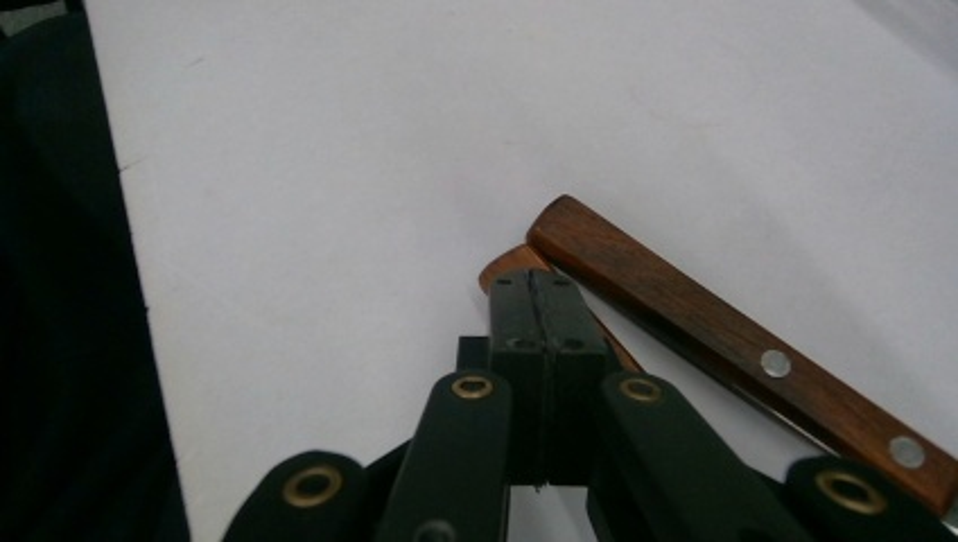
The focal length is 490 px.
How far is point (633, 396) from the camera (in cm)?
6.7
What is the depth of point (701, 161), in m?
0.137
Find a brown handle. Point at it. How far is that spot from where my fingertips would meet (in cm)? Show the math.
Where the fingertips would meet: at (516, 308), depth ≈ 11.2 cm
Brown handle: at (663, 299), depth ≈ 9.5 cm
Ahead = object depth − fingertip depth = 9.5 − 11.2 = -1.7 cm
Right of the fingertips ≈ 2.7 cm
Down from the fingertips ≈ -0.3 cm
Straight-line distance = √(ahead² + right² + down²) = √((-1.7)² + 2.7² + (-0.3)²) = 3.2 cm
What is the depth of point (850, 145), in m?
0.136
